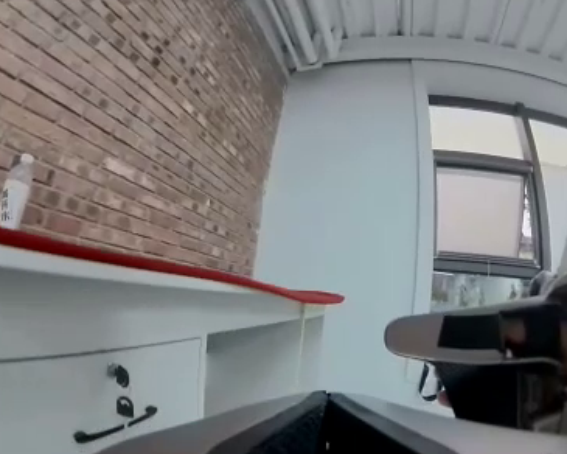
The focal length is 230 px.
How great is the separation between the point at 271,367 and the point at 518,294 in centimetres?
174.4

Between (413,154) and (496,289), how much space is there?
1.11 meters

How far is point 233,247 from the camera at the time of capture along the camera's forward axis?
138.4cm

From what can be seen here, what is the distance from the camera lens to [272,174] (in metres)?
1.76

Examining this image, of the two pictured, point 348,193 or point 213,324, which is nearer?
point 213,324

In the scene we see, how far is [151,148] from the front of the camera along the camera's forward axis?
0.89m

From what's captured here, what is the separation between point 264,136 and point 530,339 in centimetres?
180.4

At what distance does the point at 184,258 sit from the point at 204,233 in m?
0.18

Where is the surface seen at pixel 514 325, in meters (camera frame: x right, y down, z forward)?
(0.115, 0.044, 0.076)

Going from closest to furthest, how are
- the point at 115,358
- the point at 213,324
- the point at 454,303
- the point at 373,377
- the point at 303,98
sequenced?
1. the point at 115,358
2. the point at 213,324
3. the point at 373,377
4. the point at 454,303
5. the point at 303,98

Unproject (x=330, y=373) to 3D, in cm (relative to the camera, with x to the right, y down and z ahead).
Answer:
(25.5, 85.0, 117.1)

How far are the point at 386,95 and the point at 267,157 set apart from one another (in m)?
1.02

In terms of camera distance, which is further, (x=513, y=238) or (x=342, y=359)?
(x=513, y=238)

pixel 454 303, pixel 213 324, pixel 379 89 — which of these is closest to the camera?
pixel 213 324

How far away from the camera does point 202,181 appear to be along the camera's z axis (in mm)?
1161

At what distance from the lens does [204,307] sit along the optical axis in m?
0.36

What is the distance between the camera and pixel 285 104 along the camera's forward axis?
196.6cm

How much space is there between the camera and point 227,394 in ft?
2.66

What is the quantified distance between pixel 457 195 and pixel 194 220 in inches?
71.03

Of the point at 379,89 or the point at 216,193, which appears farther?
the point at 379,89

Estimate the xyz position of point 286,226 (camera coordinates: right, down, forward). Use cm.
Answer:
(1.9, -0.6, 158.0)

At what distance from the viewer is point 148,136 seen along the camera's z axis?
2.864 ft

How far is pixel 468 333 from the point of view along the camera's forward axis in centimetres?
9.2
